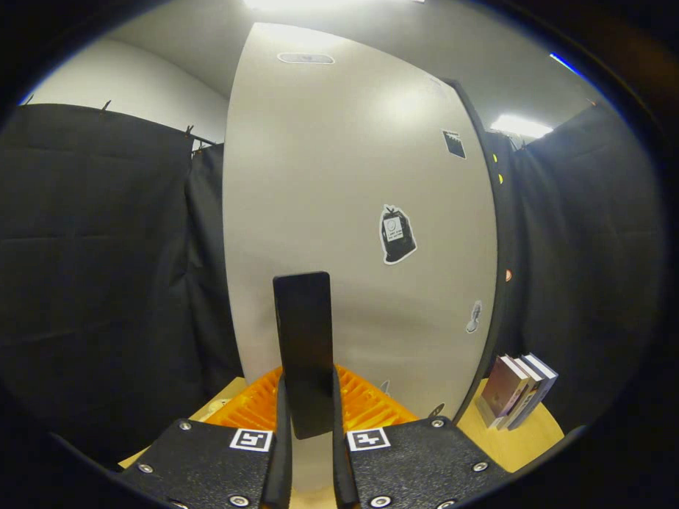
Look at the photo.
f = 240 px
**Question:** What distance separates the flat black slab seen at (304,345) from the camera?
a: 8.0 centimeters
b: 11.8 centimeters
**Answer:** b

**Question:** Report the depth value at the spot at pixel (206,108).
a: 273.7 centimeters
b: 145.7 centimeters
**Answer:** b

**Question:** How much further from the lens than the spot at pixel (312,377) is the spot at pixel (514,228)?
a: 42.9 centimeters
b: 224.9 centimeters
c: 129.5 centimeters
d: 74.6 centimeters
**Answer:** d

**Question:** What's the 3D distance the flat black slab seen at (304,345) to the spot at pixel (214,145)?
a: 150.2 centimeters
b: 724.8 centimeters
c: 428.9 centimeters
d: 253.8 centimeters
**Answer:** a

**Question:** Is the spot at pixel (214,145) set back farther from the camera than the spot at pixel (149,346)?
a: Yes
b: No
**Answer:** a

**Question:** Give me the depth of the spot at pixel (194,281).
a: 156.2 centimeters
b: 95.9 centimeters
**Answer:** b

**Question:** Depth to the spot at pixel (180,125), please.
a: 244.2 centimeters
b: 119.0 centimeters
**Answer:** b

